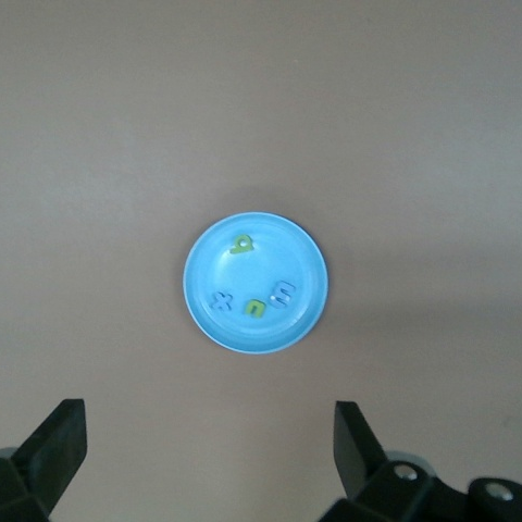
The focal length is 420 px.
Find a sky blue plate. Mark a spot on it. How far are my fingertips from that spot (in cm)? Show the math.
Where the fingertips would meet: pixel (209, 425), depth: about 16.4 cm
Sky blue plate: pixel (256, 269), depth: about 60.5 cm
Forward = object depth - fingertip depth = 60.5 - 16.4 = 44.1 cm
Right of the fingertips: about 3.9 cm
Down from the fingertips: about -5.7 cm
Straight-line distance = sqrt(forward^2 + right^2 + down^2) = sqrt(44.1^2 + 3.9^2 + (-5.7)^2) = 44.6 cm
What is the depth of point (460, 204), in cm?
58.5
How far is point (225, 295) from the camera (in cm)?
61.0
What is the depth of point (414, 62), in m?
0.567
